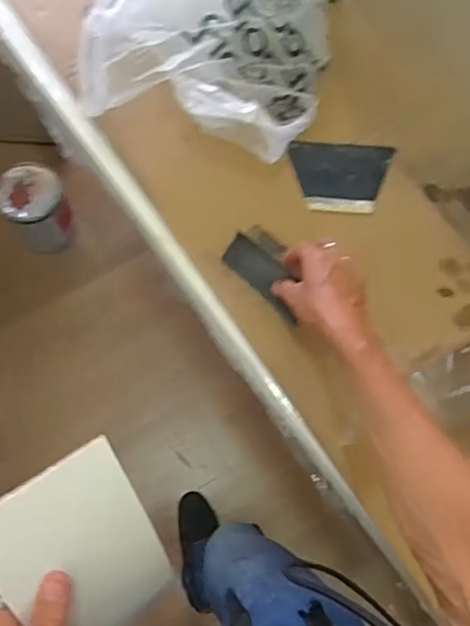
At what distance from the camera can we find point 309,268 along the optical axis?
0.585m

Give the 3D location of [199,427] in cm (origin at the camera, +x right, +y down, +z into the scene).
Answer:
(-8.9, 28.9, 138.9)

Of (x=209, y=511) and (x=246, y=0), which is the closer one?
(x=246, y=0)

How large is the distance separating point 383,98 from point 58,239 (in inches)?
39.01

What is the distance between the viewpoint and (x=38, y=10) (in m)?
0.780

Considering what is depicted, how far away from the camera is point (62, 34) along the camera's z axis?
2.581ft

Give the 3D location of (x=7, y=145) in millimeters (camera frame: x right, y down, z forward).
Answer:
(-725, -535, 1736)

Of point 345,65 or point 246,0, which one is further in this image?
point 345,65

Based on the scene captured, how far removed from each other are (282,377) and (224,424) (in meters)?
0.771

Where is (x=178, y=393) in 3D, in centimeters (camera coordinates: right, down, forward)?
(-14.4, 20.5, 138.6)

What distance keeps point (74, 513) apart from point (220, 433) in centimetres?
105.6

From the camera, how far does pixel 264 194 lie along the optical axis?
2.467ft

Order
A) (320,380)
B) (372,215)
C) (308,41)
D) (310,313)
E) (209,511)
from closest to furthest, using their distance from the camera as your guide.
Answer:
1. (310,313)
2. (320,380)
3. (372,215)
4. (308,41)
5. (209,511)

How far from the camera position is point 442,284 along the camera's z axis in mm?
696

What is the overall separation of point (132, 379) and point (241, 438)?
310 mm

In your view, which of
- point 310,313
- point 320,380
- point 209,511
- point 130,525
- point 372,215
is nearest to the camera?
point 130,525

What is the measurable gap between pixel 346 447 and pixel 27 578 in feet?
1.239

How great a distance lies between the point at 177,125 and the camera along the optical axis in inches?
28.98

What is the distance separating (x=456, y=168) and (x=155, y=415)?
91.6 centimetres

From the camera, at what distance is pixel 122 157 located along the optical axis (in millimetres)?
771

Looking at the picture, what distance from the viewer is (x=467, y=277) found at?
27.40 inches

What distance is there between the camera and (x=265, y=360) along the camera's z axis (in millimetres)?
650

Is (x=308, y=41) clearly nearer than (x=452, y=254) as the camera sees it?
No
